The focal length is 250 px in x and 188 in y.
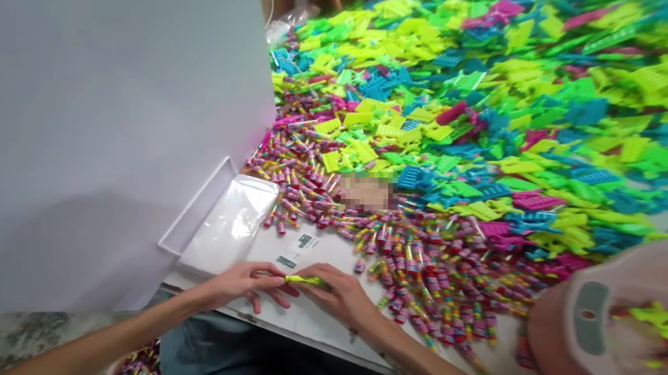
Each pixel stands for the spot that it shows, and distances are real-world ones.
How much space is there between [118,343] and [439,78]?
88.5 centimetres

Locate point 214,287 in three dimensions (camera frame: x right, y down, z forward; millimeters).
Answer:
(-147, 170, 272)

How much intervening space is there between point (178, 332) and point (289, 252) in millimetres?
283

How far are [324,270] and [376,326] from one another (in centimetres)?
10.8

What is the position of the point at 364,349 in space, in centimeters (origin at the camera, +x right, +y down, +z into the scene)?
(4.7, 29.7, 32.9)

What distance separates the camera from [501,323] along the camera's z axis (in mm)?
394

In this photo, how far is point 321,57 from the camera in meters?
0.690

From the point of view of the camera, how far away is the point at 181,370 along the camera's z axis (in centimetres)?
29.0

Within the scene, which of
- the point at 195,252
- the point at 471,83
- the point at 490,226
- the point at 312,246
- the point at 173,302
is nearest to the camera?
the point at 173,302

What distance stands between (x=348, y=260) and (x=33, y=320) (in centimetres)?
124.2

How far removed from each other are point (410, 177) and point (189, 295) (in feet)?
1.452

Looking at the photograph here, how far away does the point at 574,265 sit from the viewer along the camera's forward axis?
0.462 meters

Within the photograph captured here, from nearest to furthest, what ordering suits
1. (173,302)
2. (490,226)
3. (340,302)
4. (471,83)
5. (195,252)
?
(173,302), (340,302), (195,252), (490,226), (471,83)

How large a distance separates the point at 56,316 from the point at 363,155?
1.303m

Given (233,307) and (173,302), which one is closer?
(173,302)

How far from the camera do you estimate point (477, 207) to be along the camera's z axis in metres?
0.511

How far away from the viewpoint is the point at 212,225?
0.385 metres

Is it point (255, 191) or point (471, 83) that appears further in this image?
point (471, 83)

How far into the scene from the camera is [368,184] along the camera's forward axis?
1.736 ft

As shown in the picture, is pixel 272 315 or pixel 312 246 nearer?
pixel 272 315

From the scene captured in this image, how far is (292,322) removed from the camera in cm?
33.7

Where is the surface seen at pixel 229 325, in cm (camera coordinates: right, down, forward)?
(-18.2, 33.7, 38.1)

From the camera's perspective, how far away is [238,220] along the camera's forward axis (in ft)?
1.330
